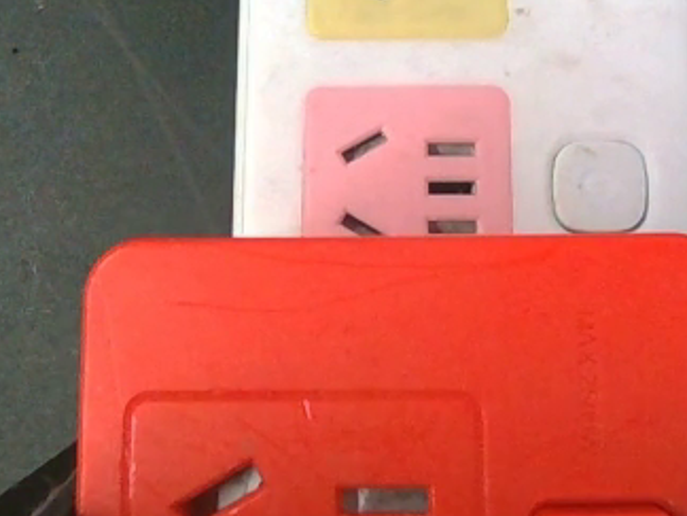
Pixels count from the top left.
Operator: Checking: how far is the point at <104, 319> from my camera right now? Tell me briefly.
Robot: That's 7.6 centimeters.
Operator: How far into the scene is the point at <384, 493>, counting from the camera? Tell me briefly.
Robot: Around 7.4 centimeters.
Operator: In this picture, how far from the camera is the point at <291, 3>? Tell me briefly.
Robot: Maybe 13.6 centimeters.
